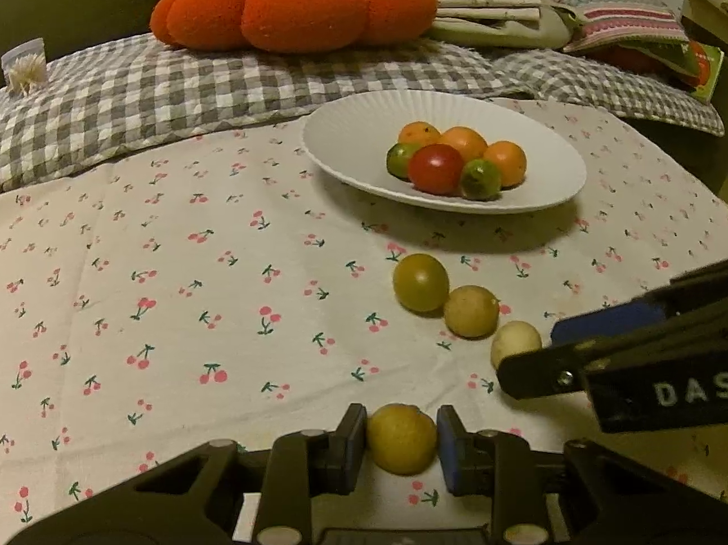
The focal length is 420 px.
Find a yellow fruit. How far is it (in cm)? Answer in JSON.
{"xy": [418, 276], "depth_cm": 20.6}
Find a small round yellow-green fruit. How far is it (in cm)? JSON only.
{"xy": [400, 431], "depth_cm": 14.2}
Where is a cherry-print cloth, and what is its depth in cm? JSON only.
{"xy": [146, 306], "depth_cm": 20.3}
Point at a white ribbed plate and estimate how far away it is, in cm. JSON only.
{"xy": [349, 134], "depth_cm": 30.5}
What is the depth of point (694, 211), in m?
0.345
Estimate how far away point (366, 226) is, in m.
0.263
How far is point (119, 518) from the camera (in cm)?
5.4
